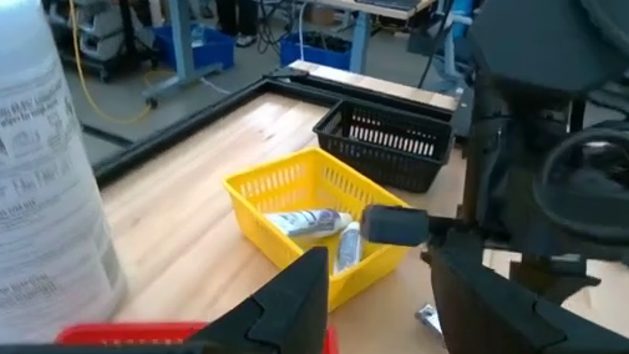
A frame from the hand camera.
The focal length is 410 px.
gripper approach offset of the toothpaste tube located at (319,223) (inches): 9
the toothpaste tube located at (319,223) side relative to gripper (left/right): left
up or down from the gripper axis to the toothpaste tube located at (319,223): down
